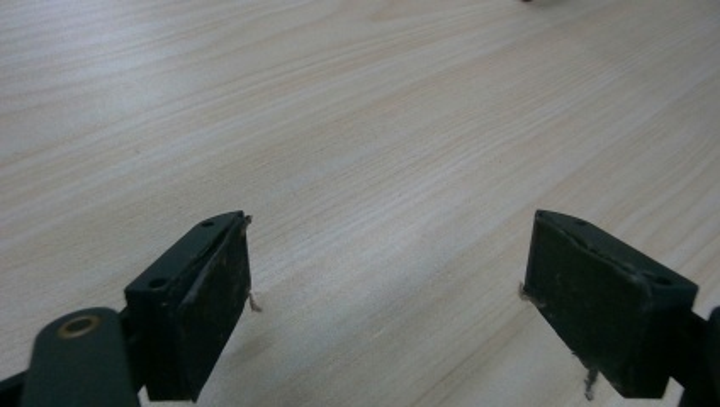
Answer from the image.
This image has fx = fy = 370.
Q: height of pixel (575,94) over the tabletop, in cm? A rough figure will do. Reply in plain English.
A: It's 0 centimetres up.
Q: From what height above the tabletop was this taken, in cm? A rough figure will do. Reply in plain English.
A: The camera is at 12 centimetres.
